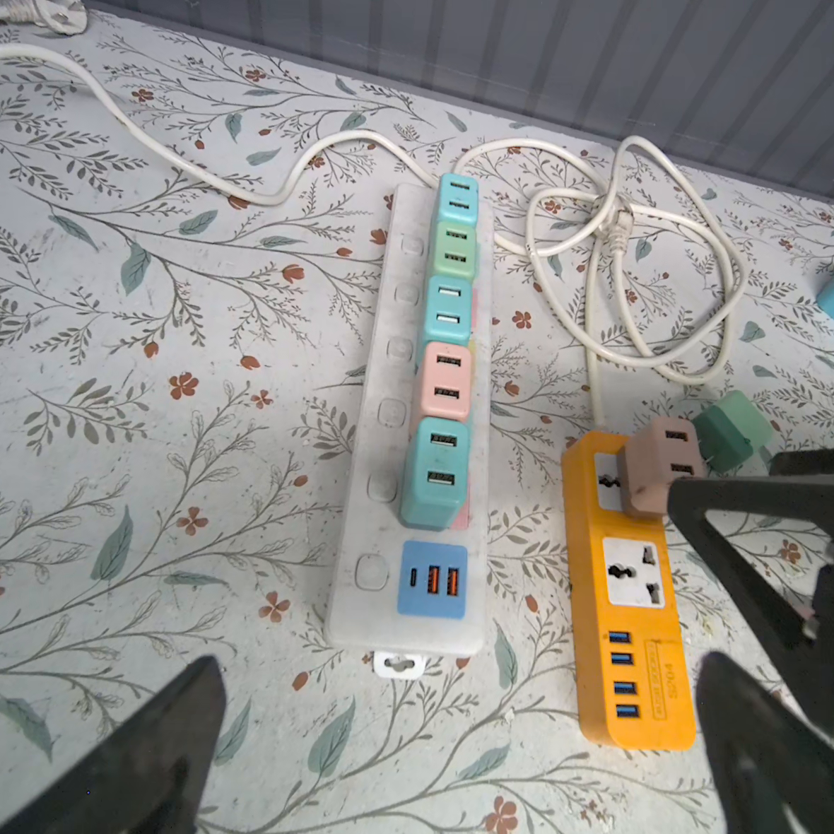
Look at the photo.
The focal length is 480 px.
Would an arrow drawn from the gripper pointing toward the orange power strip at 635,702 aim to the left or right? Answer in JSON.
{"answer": "right"}

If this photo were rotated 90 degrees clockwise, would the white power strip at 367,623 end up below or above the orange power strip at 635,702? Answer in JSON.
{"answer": "above"}

